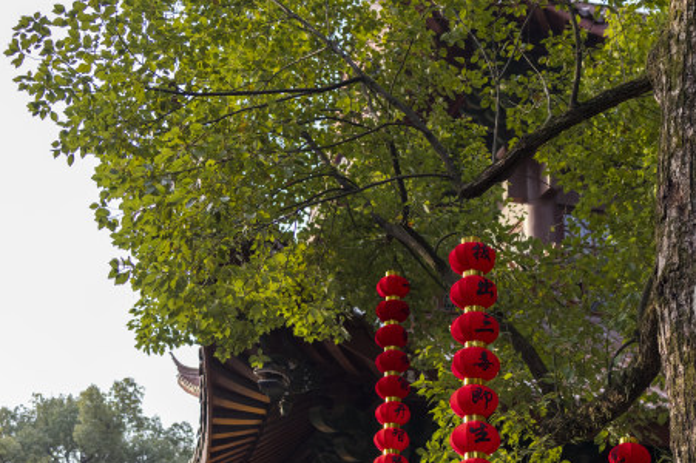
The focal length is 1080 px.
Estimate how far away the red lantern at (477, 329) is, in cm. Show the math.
Edges: (450, 327), (499, 327)
True size ≈ 20.4 cm
Apparent size = 499 − 450 = 49 px
Distance = focal length × true size / apparent size = 1080 × 20.4 / 49 = 449.6 cm
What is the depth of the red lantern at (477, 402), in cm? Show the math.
Edges: (450, 400), (498, 400)
True size ≈ 19.8 cm
Apparent size = 498 − 450 = 48 px
Distance = focal length × true size / apparent size = 1080 × 19.8 / 48 = 445.5 cm
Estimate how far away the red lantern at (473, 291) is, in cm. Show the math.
Edges: (449, 292), (497, 291)
True size ≈ 20.0 cm
Apparent size = √((497 − 449)² + (292 − 291)²) = 48 px
Distance = focal length × true size / apparent size = 1080 × 20.0 / 48 = 450.0 cm
